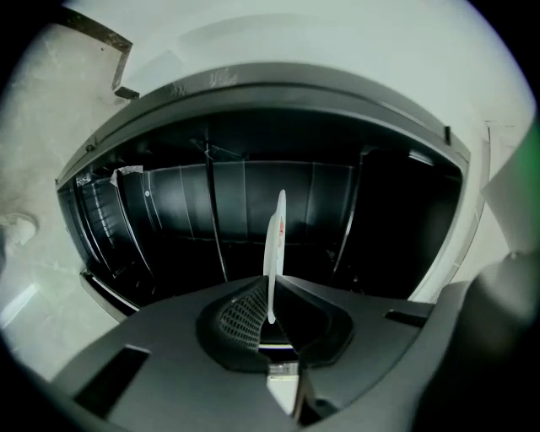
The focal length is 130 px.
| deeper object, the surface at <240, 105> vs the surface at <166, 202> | the surface at <166, 202> |
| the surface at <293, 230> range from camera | 0.438 m |
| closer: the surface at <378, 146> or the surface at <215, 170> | the surface at <378, 146> |
